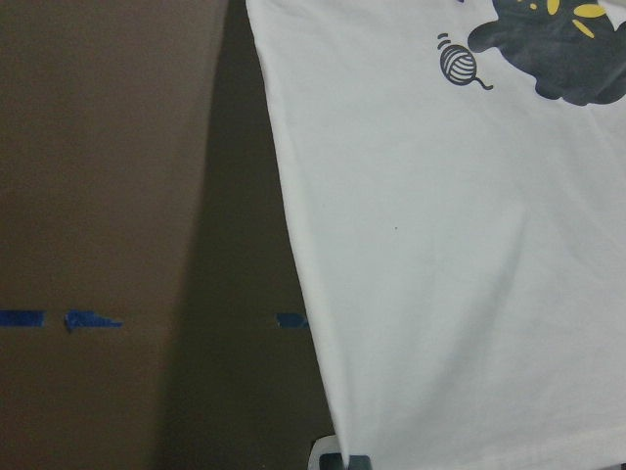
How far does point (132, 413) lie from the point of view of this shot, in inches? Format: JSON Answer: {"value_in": 11.3}
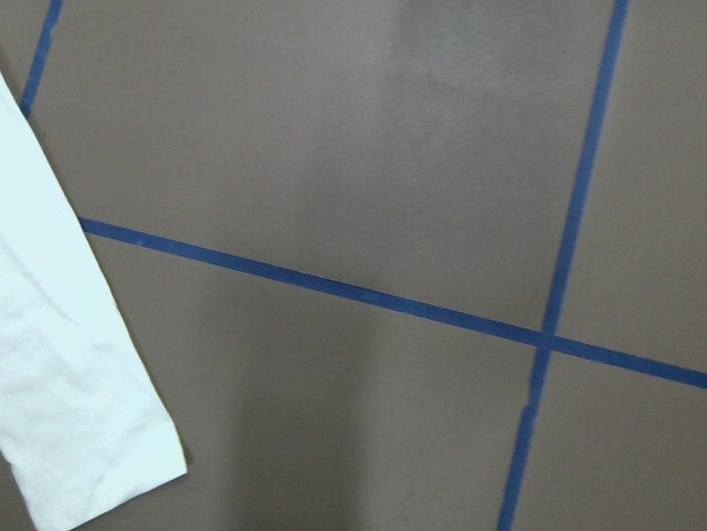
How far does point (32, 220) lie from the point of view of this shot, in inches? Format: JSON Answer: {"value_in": 14.4}
